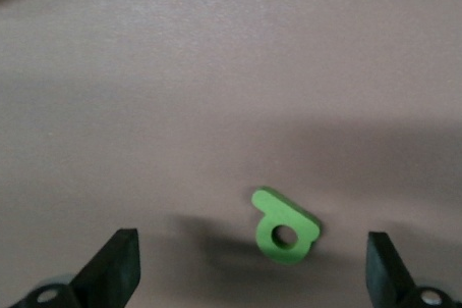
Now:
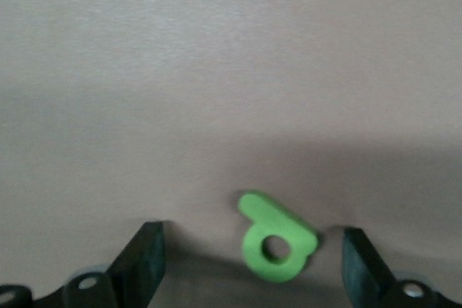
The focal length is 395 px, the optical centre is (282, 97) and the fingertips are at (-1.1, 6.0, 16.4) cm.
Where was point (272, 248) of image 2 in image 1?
[281, 235]
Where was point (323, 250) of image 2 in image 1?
[326, 237]
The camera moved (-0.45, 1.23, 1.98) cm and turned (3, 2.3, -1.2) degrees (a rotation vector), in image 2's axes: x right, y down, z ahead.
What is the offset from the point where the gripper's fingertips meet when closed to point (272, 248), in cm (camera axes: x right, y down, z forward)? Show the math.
In image 1: (281, 235)
Lens distortion: small
With the camera's turn undone = (281, 235) rotated by (-3, -2.3, 1.2) degrees = (262, 259)
Disparity in y = 259 - 248 = 11 px
Pixels from centre = 259 - 97 = 162 px
Depth = (focal length × move down - pixels from centre × move ahead) / disparity = (395 × 1.23 - 162 × 1.98) / 11 = (485.85 - 320.76) / 11 = 165.09 / 11 = 15.0 cm
Right of the camera = (x - centre x) × depth / focal length = (272 - 282) × 15.0 / 395 = -0.4 cm
Down from the camera = (y - centre y) × depth / focal length = (248 - 97) × 15.0 / 395 = 5.7 cm
Offset = (right, down, depth) - fingertips = (-0.4, 5.7, 15.0) - (-1.1, 6.0, 16.4) = (0.7, -0.3, -1.4) cm
Would closing now pinch that exact spot? yes
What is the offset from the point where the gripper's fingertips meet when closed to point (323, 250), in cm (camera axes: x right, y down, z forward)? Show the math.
In image 1: (326, 237)
Lens distortion: small
With the camera's turn undone = (326, 237) rotated by (-3, -2.3, 1.2) degrees = (308, 261)
Disparity in x = 308 - 323 = -15 px
Pixels from centre = 308 - 282 = 26 px
Depth = (focal length × move right - pixels from centre × move ahead) / disparity = (395 × (-0.45) - 26 × 1.98) / (-15) = (-177.75 - 51.48) / (-15) = -229.23 / (-15) = 15.3 cm
Right of the camera = (x - centre x) × depth / focal length = (323 - 282) × 15.3 / 395 = 1.6 cm
Down from the camera = (y - centre y) × depth / focal length = (250 - 97) × 15.3 / 395 = 5.9 cm
Offset = (right, down, depth) - fingertips = (1.6, 5.9, 15.3) - (-1.1, 6.0, 16.4) = (2.7, -0.1, -1.1) cm
Would closing now pinch that exact spot? maybe
